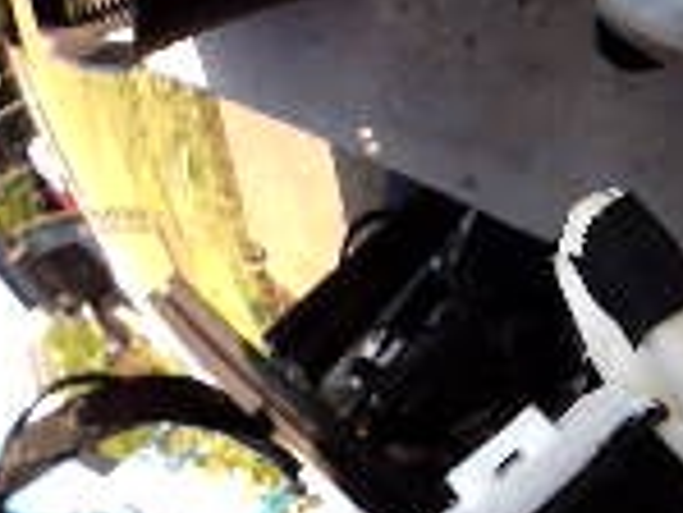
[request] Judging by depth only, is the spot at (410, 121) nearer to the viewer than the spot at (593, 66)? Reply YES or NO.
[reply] NO
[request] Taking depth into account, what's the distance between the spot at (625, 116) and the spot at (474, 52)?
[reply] 88 mm
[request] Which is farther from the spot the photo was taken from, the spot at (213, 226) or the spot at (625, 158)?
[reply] the spot at (213, 226)
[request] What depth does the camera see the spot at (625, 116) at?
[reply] 131 mm
